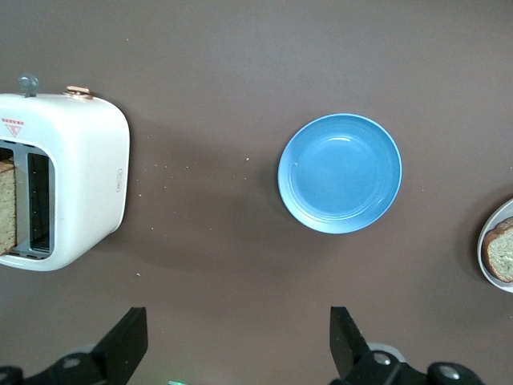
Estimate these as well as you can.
Is the blue plate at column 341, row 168 to the gripper's left or to its right? right
Check the wrist cam and decide if the hand goes up or down to aim at the toaster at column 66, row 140. up
Would the hand remain short of the toaster following a 30 centimetres forward move along its axis? (yes/no) no
Distance the end effector must still advance to come level with the blue plate? I need it in cm. Number only. 36.1
Which way in the onboard image, up or down, gets the tool pointing at the blue plate? up
How far to the left or right of where the gripper is pointing is the toaster? I need it in cm. left: 21.3
